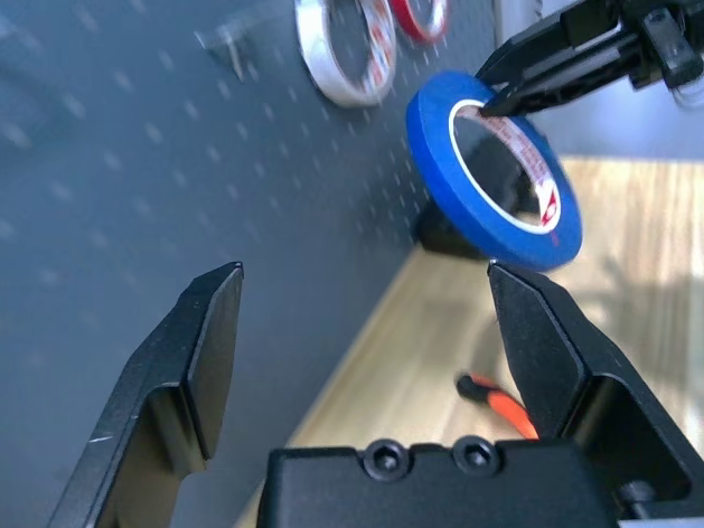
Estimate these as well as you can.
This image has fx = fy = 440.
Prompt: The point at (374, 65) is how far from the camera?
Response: 37.8 cm

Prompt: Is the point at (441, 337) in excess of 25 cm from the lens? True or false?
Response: True

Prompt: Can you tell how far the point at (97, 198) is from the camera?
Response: 20.1 cm

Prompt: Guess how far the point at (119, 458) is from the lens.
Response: 6.5 cm

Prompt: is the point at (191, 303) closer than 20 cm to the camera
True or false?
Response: True

